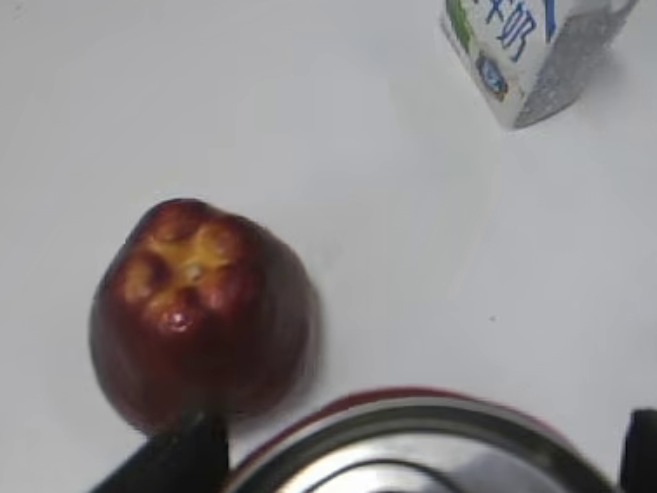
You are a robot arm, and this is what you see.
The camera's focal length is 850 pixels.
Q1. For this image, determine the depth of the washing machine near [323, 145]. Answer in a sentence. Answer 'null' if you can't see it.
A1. null

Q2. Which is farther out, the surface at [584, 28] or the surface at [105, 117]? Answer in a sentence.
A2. The surface at [105, 117] is the more distant one.

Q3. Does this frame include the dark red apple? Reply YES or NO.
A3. YES

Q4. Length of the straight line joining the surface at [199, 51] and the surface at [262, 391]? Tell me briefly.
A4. Close to 16.6 cm.

